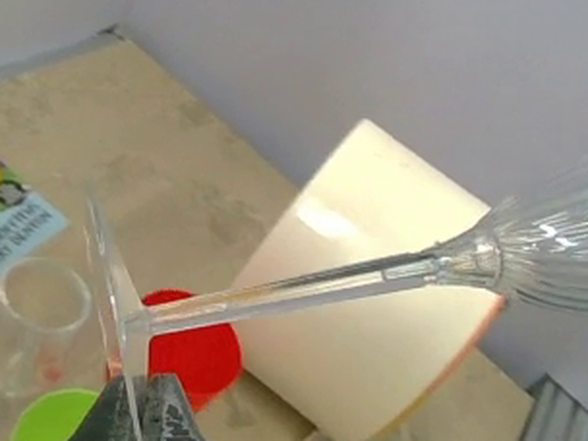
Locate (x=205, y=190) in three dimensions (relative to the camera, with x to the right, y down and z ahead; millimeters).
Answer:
(-105, -35, 892)

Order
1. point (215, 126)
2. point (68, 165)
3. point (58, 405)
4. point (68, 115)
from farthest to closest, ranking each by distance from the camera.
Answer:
point (215, 126) → point (68, 115) → point (68, 165) → point (58, 405)

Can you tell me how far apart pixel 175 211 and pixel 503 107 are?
384 mm

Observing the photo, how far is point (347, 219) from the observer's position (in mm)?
582

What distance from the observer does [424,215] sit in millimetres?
602

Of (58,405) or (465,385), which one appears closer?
(58,405)

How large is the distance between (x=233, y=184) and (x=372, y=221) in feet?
1.21

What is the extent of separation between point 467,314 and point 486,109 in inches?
15.15

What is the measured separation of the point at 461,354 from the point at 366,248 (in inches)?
4.16

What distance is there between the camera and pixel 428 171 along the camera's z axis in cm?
64.8

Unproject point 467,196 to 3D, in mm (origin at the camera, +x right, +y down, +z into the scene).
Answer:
(142, -19, 655)

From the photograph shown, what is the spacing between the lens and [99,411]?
0.12 metres

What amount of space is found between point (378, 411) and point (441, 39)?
1.522ft

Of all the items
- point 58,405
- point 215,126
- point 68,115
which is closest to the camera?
point 58,405

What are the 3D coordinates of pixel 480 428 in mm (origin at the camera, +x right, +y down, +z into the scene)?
(207, 234, 866)

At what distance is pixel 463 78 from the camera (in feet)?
2.93

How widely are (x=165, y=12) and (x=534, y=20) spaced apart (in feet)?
1.55

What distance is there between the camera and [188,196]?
868 millimetres

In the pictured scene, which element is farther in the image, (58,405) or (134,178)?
(134,178)

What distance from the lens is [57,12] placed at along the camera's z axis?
2.949 ft

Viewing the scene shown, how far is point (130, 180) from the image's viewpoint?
32.79 inches

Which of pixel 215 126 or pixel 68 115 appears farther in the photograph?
pixel 215 126

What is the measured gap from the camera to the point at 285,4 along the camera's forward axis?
0.95 meters
